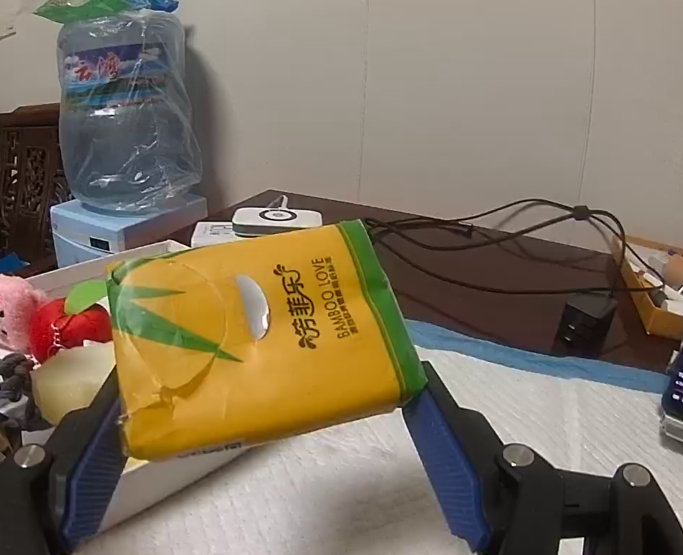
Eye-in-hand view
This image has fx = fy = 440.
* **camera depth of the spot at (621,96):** 56.5 centimeters
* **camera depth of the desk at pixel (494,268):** 54.8 centimeters
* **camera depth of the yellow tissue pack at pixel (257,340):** 10.2 centimeters
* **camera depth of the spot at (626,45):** 52.8 centimeters
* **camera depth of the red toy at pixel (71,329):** 26.3 centimeters
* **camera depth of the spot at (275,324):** 10.4 centimeters
